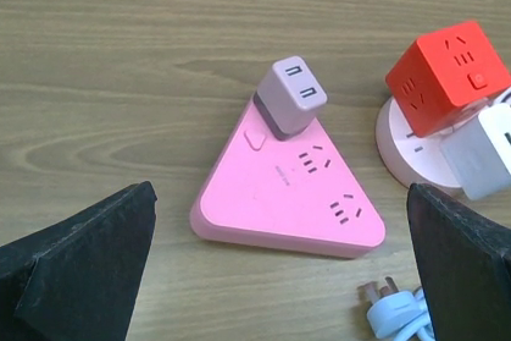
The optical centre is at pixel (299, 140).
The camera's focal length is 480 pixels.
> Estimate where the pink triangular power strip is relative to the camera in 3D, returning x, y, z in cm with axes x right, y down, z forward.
(-0.7, 3.7, 32.4)
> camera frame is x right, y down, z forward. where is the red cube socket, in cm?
(10.8, -5.0, 33.7)
